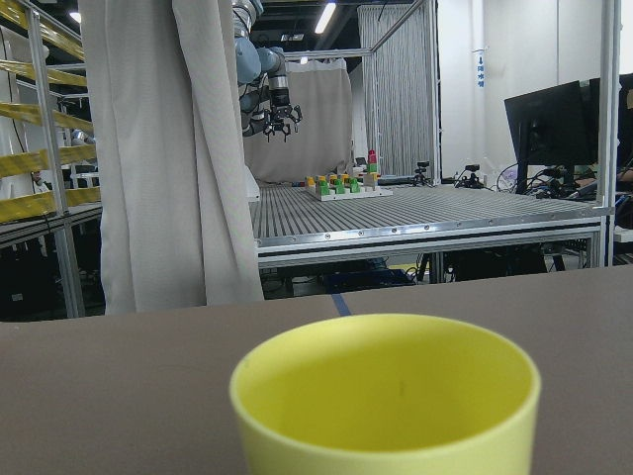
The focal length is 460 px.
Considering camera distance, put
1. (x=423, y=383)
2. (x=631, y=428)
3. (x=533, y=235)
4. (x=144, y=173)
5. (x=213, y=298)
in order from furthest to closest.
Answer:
(x=533, y=235) → (x=213, y=298) → (x=144, y=173) → (x=631, y=428) → (x=423, y=383)

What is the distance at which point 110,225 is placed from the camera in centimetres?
97.6

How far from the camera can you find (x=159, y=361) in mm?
349

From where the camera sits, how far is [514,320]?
381 millimetres

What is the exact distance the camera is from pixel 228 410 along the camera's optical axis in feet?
0.900

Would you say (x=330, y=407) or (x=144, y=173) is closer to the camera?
(x=330, y=407)

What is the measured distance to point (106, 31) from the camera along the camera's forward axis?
0.893m

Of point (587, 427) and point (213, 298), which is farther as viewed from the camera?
point (213, 298)

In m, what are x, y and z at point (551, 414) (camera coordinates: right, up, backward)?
(0.126, -0.094, -0.247)

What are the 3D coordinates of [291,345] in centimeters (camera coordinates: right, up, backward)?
(-0.8, -3.2, -13.9)

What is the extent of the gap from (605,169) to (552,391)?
1039 millimetres

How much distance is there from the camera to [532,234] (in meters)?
1.096

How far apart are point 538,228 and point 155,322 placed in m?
0.962

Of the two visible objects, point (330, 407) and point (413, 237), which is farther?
point (413, 237)

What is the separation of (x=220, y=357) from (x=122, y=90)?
75.1 centimetres

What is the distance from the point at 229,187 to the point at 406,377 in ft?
2.733

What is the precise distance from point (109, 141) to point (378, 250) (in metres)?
0.623

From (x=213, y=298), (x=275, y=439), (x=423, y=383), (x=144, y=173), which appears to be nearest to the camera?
(x=275, y=439)

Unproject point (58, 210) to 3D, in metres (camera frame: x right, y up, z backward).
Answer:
(-1.154, 0.134, -2.055)

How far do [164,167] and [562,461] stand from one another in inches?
35.27

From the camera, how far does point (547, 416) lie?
246 millimetres

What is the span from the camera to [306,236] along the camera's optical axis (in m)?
1.055

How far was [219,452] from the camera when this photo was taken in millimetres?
235
